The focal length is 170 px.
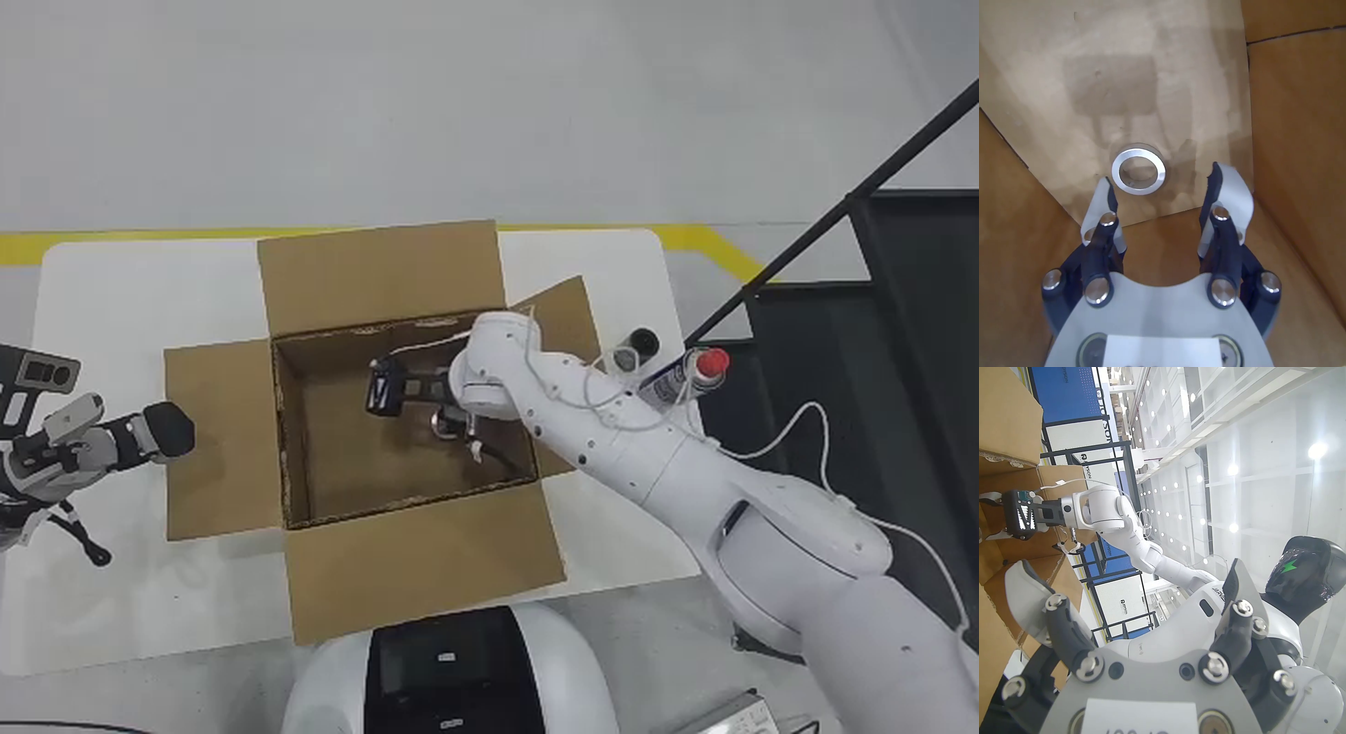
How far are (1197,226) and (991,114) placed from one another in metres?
0.214

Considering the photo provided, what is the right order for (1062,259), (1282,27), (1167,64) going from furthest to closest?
(1062,259) > (1167,64) > (1282,27)

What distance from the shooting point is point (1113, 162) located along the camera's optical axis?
14.6 centimetres

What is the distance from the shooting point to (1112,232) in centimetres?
8.3

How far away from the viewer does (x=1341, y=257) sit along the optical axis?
0.080m

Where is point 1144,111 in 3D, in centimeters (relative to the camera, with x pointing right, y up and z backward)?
(-1.6, 5.9, -13.3)

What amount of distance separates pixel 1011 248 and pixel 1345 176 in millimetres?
220

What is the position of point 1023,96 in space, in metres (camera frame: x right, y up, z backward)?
(-0.110, 0.068, -0.123)

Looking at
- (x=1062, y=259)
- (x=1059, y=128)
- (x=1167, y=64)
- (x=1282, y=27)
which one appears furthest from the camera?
(x=1062, y=259)

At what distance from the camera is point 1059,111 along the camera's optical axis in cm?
13.1

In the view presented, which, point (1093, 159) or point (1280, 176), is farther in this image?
point (1093, 159)

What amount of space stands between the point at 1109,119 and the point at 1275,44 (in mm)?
124

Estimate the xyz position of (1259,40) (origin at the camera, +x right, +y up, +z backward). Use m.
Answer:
(0.062, 0.092, -0.094)

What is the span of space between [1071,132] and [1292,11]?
0.542 ft

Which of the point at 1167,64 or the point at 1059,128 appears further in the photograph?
the point at 1059,128

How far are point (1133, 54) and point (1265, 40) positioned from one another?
0.283ft

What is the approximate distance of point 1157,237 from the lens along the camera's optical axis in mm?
187

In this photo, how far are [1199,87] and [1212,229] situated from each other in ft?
0.350

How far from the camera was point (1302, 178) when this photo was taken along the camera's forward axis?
9.8 centimetres

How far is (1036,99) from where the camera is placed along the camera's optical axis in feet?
0.410

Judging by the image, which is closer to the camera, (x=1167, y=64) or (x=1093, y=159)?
(x=1167, y=64)

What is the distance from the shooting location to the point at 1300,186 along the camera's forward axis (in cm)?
10.2

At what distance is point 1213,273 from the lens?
63 mm
